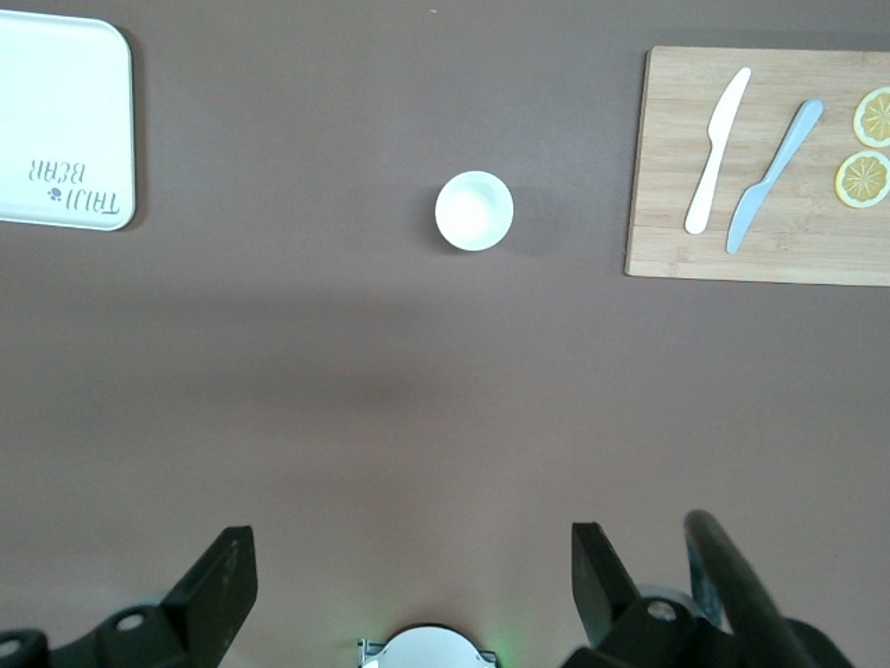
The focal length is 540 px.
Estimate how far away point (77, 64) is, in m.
0.582
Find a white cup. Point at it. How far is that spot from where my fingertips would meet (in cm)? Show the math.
Where the fingertips would meet: pixel (412, 532), depth ≈ 16.4 cm
White cup: pixel (474, 205), depth ≈ 54.3 cm
Forward = object depth - fingertip depth = 54.3 - 16.4 = 37.9 cm
Right of the fingertips ≈ 3.8 cm
Down from the fingertips ≈ -19.2 cm
Distance = √(forward² + right² + down²) = √(37.9² + 3.8² + (-19.2)²) = 42.7 cm
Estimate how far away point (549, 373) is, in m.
0.642
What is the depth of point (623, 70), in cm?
57.0
